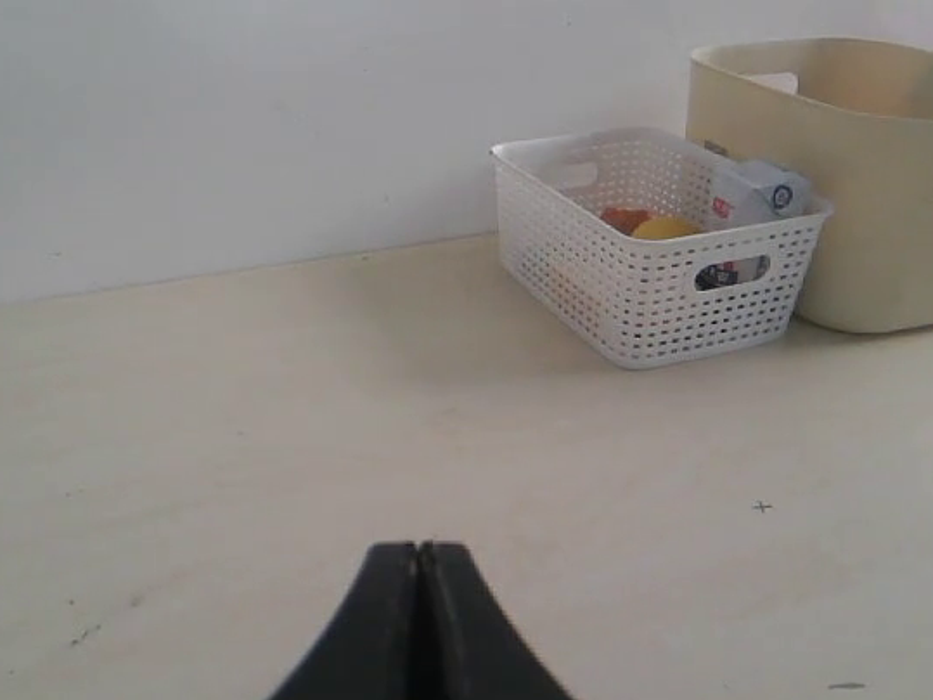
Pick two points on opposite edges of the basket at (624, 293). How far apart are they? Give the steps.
True size ≈ 22.2 cm
Opposite edges: (498, 186), (790, 312)
Apparent size = √((790 − 498)² + (312 − 186)²) = 318 px
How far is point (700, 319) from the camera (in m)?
0.534
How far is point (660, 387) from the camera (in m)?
0.524
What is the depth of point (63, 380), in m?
0.546
